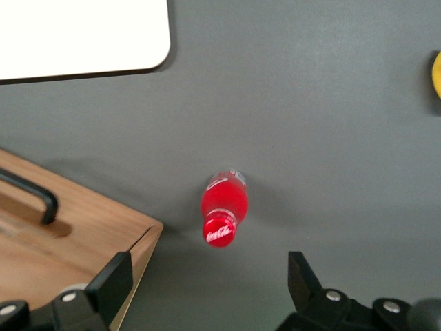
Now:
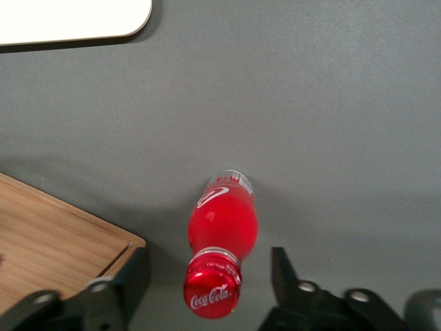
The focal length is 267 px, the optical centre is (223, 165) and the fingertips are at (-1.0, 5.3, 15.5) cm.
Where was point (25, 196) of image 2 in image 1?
[72, 188]
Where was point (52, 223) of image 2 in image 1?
[96, 207]
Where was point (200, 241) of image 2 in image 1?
[210, 206]
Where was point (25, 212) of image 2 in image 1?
[76, 199]
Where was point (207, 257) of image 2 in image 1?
[216, 212]
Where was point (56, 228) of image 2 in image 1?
[99, 211]
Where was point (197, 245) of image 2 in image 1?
[208, 209]
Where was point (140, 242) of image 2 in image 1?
[159, 224]
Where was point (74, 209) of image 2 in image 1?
[108, 199]
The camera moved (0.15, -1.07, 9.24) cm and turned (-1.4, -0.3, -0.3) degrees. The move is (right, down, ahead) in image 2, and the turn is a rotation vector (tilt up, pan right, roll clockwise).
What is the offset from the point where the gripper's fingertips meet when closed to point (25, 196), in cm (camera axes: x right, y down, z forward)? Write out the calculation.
In image 1: (72, 188)
Lens distortion: small
With the camera's turn undone = (72, 188) rotated by (1.4, 0.3, 0.3) degrees = (74, 181)
Shift in x = 74 − 25 = 49 px
Pixels from centre = 74 − 223 = -149 px
Depth = (focal length × move right − pixels from centre × move ahead) ÷ shift = (267 × 0.15 − (-149) × 9.24) ÷ 49 = (40.05 − (-1376.76)) ÷ 49 = 1416.81 ÷ 49 = 28.9 cm
Right of the camera ≈ -21.8 cm
Down from the camera ≈ 3.3 cm
From the fingertips = (right, down, depth) − fingertips = (-21.8, 3.3, 28.9) − (-1.0, 5.3, 15.5) = (-20.8, -2.0, 13.4) cm
Between the fingers? no
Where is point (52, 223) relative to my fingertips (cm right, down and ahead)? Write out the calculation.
In image 1: (96, 207)
Lens distortion: small
With the camera's turn undone = (96, 207) rotated by (1.4, 0.3, 0.3) degrees = (98, 200)
Shift in x = 98 − 52 = 46 px
Pixels from centre = 98 − 223 = -125 px
Depth = (focal length × move right − pixels from centre × move ahead) ÷ shift = (267 × 0.15 − (-125) × 9.24) ÷ 46 = (40.05 − (-1155)) ÷ 46 = 1195.05 ÷ 46 = 26.0 cm
Right of the camera ≈ -16.9 cm
Down from the camera ≈ 5.7 cm
From the fingertips = (right, down, depth) − fingertips = (-16.9, 5.7, 26.0) − (-1.0, 5.3, 15.5) = (-15.9, 0.4, 10.5) cm
Between the fingers? no
